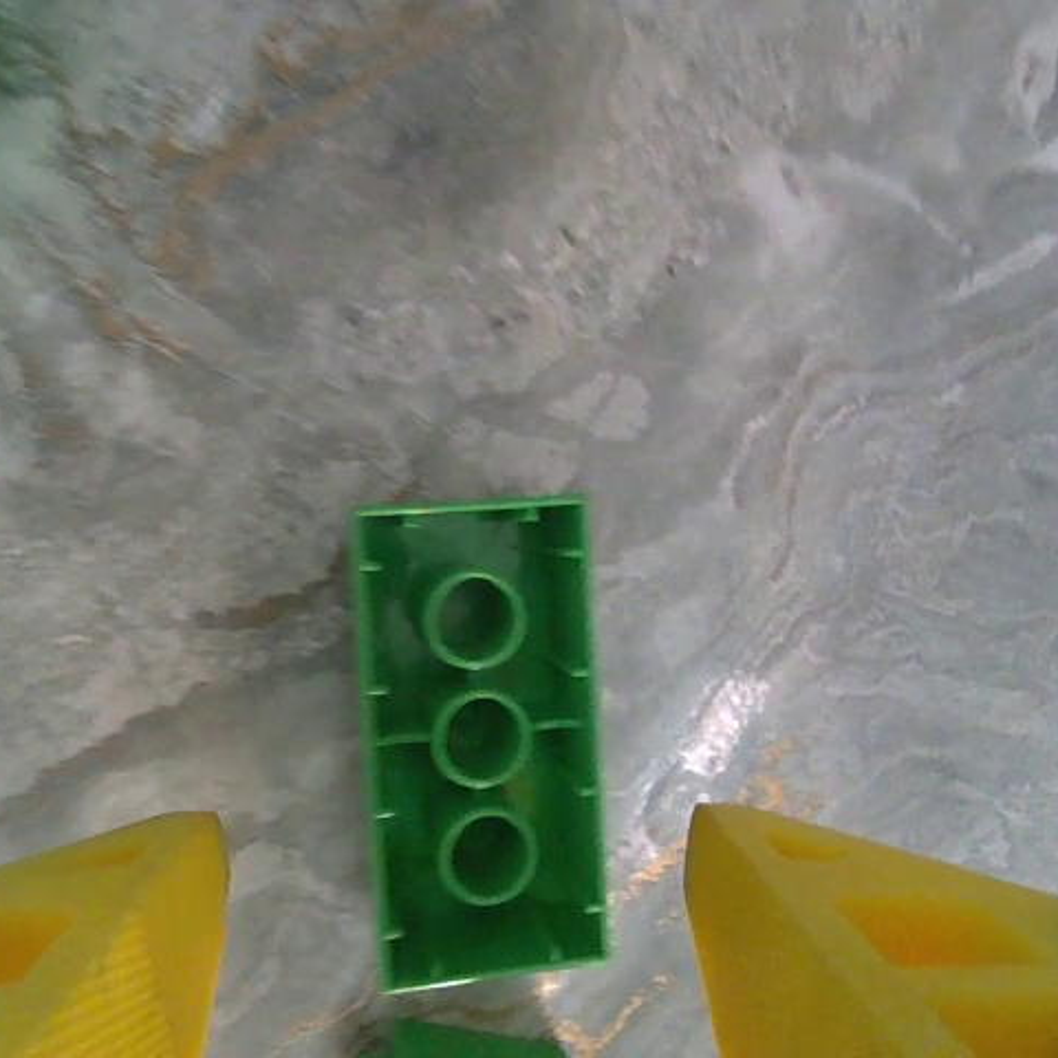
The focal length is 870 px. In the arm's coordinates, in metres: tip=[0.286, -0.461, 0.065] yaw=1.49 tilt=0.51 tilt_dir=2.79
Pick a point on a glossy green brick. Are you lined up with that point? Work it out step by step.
Glossy green brick: pixel (479, 739)
Going straight down, the gripper lands at: (421, 784)
Error right in the picture ≈ 0.008 m
Error up in the picture ≈ 0.007 m
Picture right, in the arm's axes = (cos(yaw), sin(yaw)) = (cos(1.49), sin(1.49)) = (0.081, 0.997)
Picture up, in the arm's axes = (-sin(yaw), cos(yaw)) = (-0.997, 0.081)
Move = error right * picture right + error up * picture up = 0.008 * (0.081, 0.997) + 0.007 * (-0.997, 0.081) = (-0.006, 0.009) m
New position = tip + move = (0.286, -0.461) + (-0.006, 0.009) = (0.280, -0.452) m
Length of the move = sqrt((-0.006)^2 + 0.009^2) = 0.011 m
Lined up (within 0.02 m)? 0.011 < 0.02, so yes
